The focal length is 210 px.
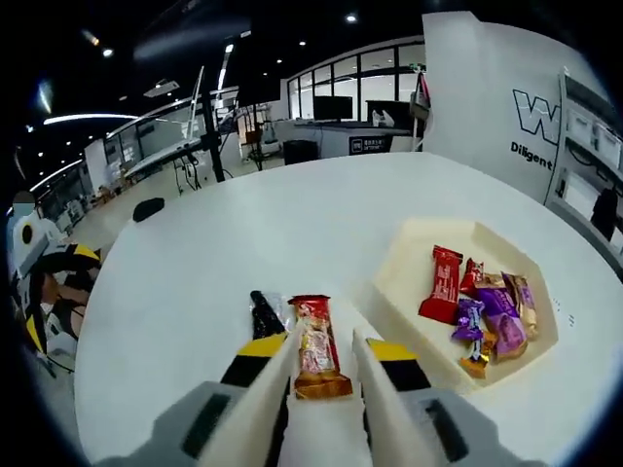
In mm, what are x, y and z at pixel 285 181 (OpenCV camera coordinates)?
(-83, -142, 432)

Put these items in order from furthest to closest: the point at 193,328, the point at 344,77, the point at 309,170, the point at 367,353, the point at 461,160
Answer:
the point at 344,77 > the point at 461,160 > the point at 309,170 > the point at 193,328 > the point at 367,353

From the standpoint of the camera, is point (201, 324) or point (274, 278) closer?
point (201, 324)

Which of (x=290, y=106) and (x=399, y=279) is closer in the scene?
(x=399, y=279)

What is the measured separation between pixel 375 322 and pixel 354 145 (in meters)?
2.011

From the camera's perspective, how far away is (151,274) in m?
0.199

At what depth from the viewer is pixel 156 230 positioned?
11.61 inches

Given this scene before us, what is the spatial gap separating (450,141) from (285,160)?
6.669ft

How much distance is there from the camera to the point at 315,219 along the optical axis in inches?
11.45

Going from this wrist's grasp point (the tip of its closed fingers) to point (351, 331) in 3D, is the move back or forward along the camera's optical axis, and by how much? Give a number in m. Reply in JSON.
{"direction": "forward", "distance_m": 0.023}

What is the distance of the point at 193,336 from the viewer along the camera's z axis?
5.55 inches

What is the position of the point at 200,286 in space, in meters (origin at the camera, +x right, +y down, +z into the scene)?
(-0.132, 0.044, 0.189)

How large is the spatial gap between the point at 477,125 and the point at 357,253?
2.462 meters

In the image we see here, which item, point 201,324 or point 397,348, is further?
point 201,324

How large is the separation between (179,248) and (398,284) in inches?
11.29

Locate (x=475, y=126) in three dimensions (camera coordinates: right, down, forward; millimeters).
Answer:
(1677, -1312, 1500)

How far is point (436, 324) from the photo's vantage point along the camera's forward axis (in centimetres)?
14.0

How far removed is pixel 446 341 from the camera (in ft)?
0.414

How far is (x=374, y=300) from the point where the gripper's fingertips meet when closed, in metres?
0.059

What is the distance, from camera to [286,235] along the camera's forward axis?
259mm

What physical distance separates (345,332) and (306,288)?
58 millimetres

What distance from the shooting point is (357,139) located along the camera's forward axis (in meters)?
1.816

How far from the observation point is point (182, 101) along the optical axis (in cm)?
352.6

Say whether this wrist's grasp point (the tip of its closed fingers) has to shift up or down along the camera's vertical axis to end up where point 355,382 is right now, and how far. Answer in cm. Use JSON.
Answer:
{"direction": "down", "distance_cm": 3.8}

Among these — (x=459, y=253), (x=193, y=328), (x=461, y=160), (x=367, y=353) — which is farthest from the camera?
(x=461, y=160)

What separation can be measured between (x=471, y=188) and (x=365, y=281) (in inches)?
18.40

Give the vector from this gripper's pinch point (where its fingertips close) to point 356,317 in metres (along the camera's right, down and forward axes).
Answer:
(0.017, 0.004, 0.034)
